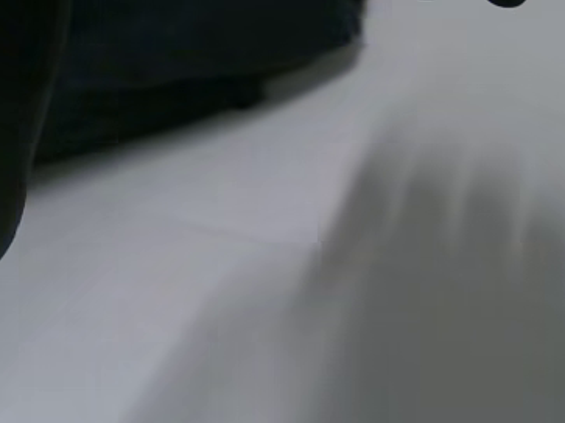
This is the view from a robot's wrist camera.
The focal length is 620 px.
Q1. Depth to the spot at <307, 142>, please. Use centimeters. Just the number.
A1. 28

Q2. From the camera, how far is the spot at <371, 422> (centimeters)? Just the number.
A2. 18

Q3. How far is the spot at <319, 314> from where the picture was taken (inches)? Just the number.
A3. 8

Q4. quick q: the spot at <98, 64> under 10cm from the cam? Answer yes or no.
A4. no

